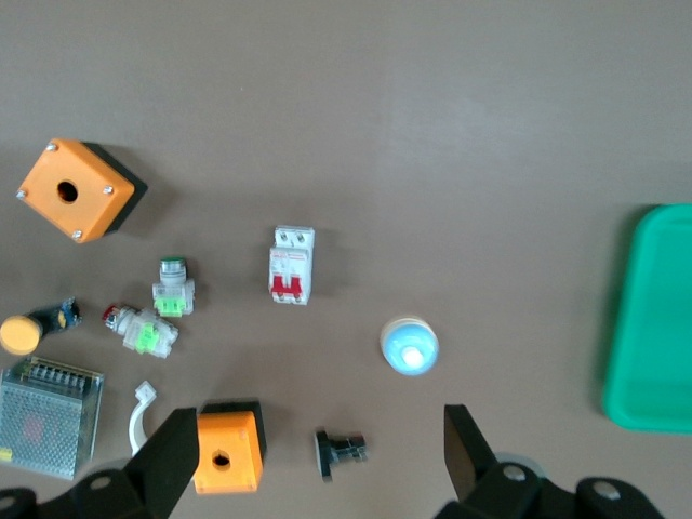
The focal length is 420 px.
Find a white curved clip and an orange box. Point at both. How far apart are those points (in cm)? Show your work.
White curved clip: pixel (145, 394), depth ≈ 52.0 cm
Orange box: pixel (78, 186), depth ≈ 40.9 cm
Offset in the image plane ≈ 24.0 cm
Depth offset = 52.0 - 40.9 = 11.1 cm
Distance = √(offset in the image plane² + depth offset²) = √(24.0² + 11.1²) = 26.4 cm
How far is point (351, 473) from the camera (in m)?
0.549
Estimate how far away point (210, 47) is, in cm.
43.5
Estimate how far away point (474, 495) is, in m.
0.095
